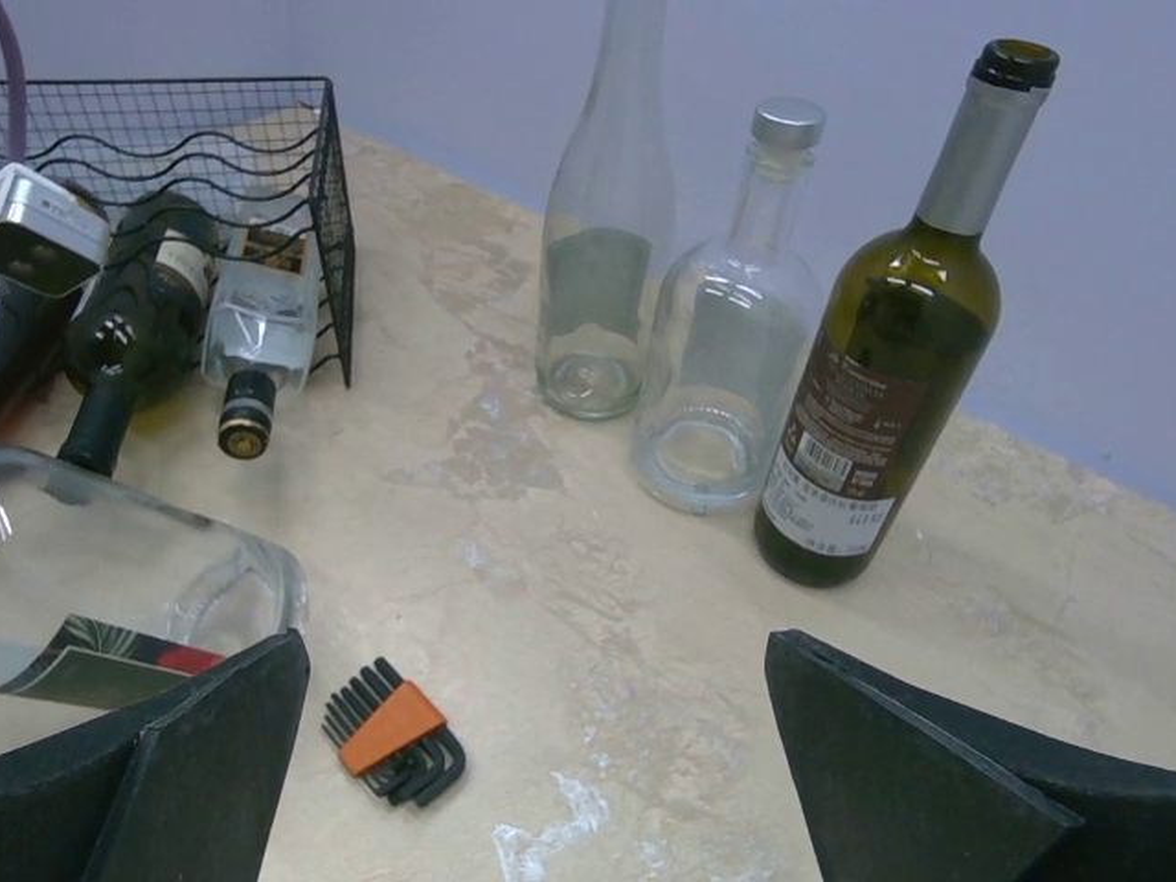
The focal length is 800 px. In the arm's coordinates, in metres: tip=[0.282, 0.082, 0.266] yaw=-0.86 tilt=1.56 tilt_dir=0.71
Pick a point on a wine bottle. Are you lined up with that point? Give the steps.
Wine bottle: pixel (910, 316)
Spot straight below the gripper: below the image
Error right in the image ~ 0.167 m
Error up in the image ~ 0.209 m
Image right, in the arm's axes = (cos(yaw), sin(yaw)) = (cos(-0.86), sin(-0.86)) = (0.652, -0.758)
Image up, in the arm's axes = (-sin(yaw), cos(yaw)) = (0.758, 0.652)
Move = error right * image right + error up * image up = 0.167 * (0.652, -0.758) + 0.209 * (0.758, 0.652) = (0.267, 0.010) m
Target = tip + move = (0.282, 0.082) + (0.267, 0.010) = (0.549, 0.092) m
Distance to move = sqrt(0.267**2 + 0.010**2) = 0.267 m
Lined up (within 0.02 m)? 0.267 >= 0.02, so no
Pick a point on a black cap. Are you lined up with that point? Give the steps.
Black cap: pixel (1018, 65)
Spot straight below the gripper: below the image
Error right in the image ~ 0.176 m
Error up in the image ~ 0.222 m
Image right, in the arm's axes = (cos(yaw), sin(yaw)) = (cos(-0.86), sin(-0.86)) = (0.652, -0.758)
Image up, in the arm's axes = (-sin(yaw), cos(yaw)) = (0.758, 0.652)
Move = error right * image right + error up * image up = 0.176 * (0.652, -0.758) + 0.222 * (0.758, 0.652) = (0.283, 0.011) m
Target = tip + move = (0.282, 0.082) + (0.283, 0.011) = (0.565, 0.093) m
Distance to move = sqrt(0.283**2 + 0.011**2) = 0.283 m
Lined up (within 0.02 m)? 0.283 >= 0.02, so no
